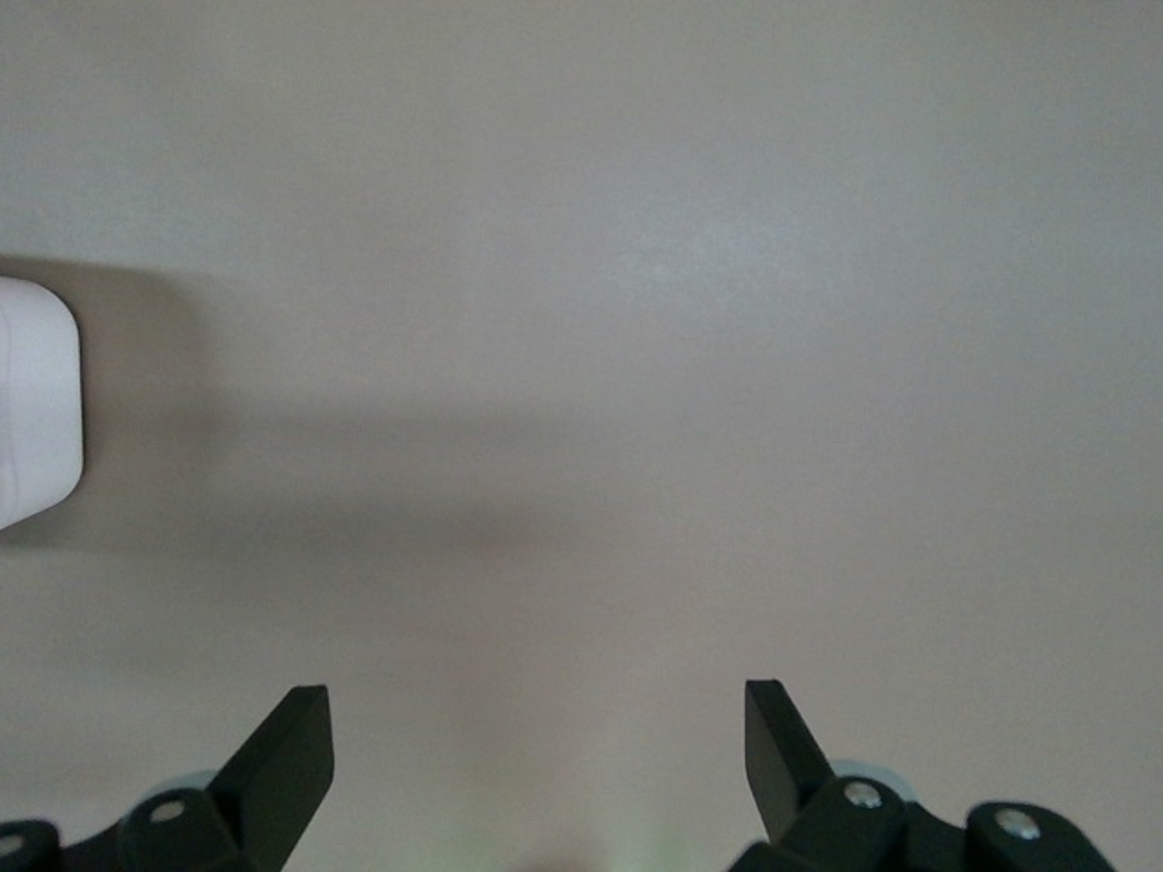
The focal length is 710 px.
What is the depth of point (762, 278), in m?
0.587
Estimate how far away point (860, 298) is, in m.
0.589
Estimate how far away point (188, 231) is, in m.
0.584
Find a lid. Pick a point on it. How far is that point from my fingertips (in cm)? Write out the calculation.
Where the fingertips would meet: pixel (539, 694), depth ≈ 16.4 cm
Lid: pixel (35, 400), depth ≈ 53.0 cm
Forward = object depth - fingertip depth = 53.0 - 16.4 = 36.6 cm
Right of the fingertips ≈ -40.8 cm
Down from the fingertips ≈ -8.9 cm
Total distance = √(forward² + right² + down²) = √(36.6² + (-40.8)² + (-8.9)²) = 55.5 cm
